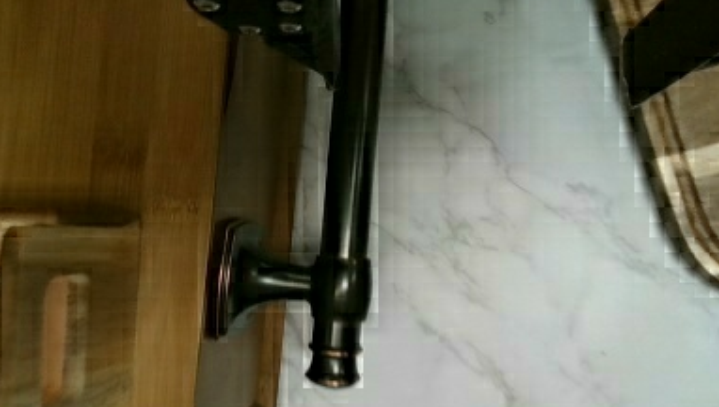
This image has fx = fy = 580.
Prompt: Calculate the distance from the spot at pixel (480, 132) to the spot at pixel (584, 253). (in m)
Response: 0.087 m

Prompt: The spot at pixel (537, 253) is how far from the spot at pixel (96, 253) (m)?
Response: 0.227 m

Prompt: In this picture, how far from the camera is the spot at pixel (91, 227) (m)?
Response: 0.187 m

Prompt: I need to know: is the spot at pixel (537, 253) nearer the camera than the spot at pixel (44, 72) is? True or false?
Response: false

Prompt: Which is further into the scene, the spot at pixel (96, 253) or the spot at pixel (584, 253)?
Response: the spot at pixel (584, 253)

